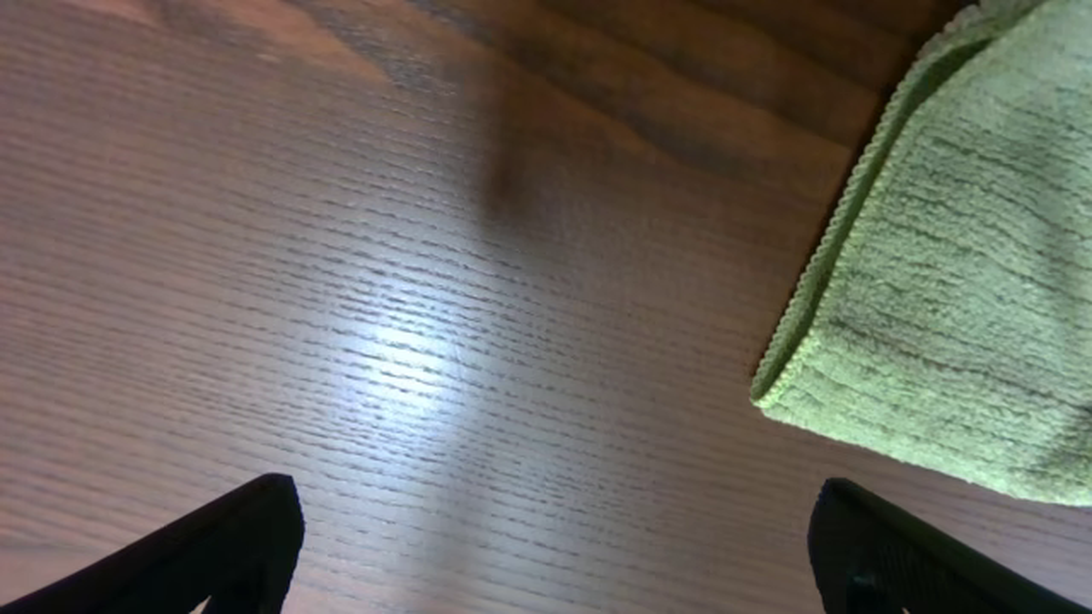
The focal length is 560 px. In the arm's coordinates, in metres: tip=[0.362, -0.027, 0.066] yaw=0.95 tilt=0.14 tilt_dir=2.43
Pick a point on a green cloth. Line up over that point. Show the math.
Green cloth: pixel (927, 365)
Going straight down, the gripper lands at: (544, 342)
Gap right in the picture ≈ 0.107 m
Gap up in the picture ≈ 0.000 m
Picture right, in the arm's axes = (cos(yaw), sin(yaw)) = (cos(0.95), sin(0.95)) = (0.582, 0.813)
Picture up, in the arm's axes = (-sin(yaw), cos(yaw)) = (-0.813, 0.582)
Move = gap right × picture right + gap up × picture up = 0.107 × (0.582, 0.813) + 0.000 × (-0.813, 0.582) = (0.062, 0.087) m
Goal = tip + move = (0.362, -0.027) + (0.062, 0.087) = (0.424, 0.060) m
Distance to move = √(0.062² + 0.087²) = 0.107 m
Lined up before the move (within 0.02 m)? 0.107 ≥ 0.02, so no
